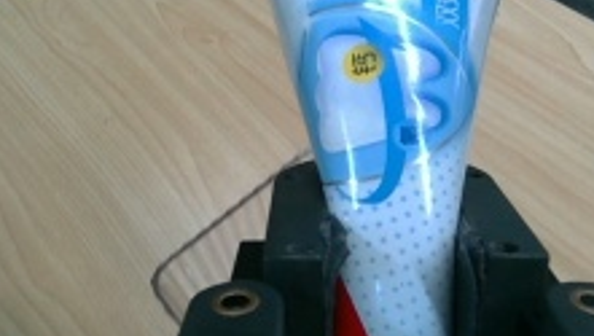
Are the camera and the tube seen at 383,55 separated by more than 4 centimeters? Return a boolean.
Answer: true
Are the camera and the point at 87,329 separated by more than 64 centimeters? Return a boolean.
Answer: false
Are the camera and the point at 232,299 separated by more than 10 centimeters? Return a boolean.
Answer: false
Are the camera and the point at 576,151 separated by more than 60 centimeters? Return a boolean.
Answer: false
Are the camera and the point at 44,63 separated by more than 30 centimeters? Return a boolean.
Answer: true
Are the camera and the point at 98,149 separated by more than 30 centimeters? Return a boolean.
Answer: true
